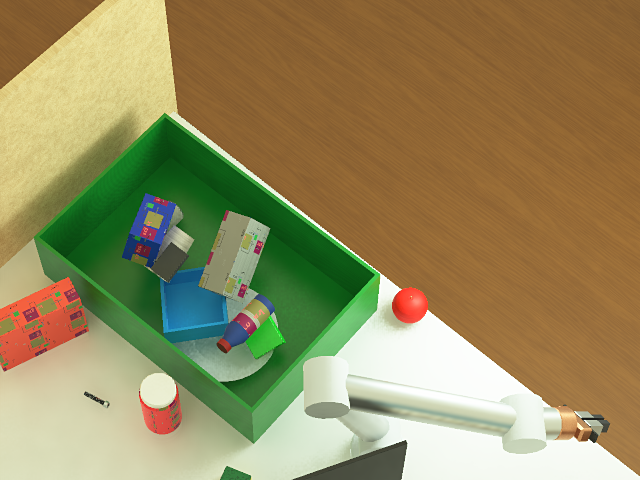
Tell me the distance between the camera and the box seen at x=234, y=256. Report lengths in feet. Leave out the unit.

11.0

Tell me the distance between the camera and the bottle seen at x=246, y=323. Report lengths in feet. Leave out the unit.

10.9

How far is point x=107, y=60 from me, looking through this camera? Report lengths in feet. Leave out the unit.

11.0

Point x=206, y=118 or point x=272, y=303, which one's closer?

point x=272, y=303

